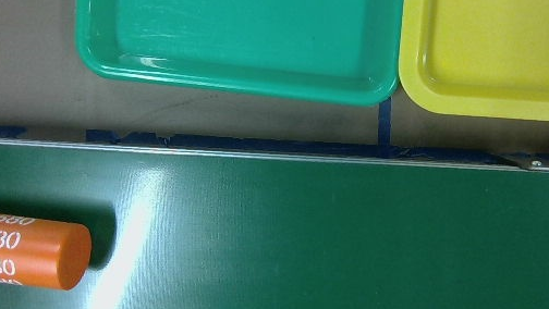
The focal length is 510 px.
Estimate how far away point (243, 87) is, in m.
0.386
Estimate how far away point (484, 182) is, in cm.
34.3
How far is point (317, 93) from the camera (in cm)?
38.5
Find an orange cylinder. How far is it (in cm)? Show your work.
Pixel: (20, 250)
Edges: (26, 285), (34, 219)
Size in the image = sqrt((34 - 26)**2 + (285 - 219)**2) = 66 px
Real size ~ 4.4 cm
Distance = focal length * real size / size in the image = 510 * 4.4 / 66 = 34.0 cm
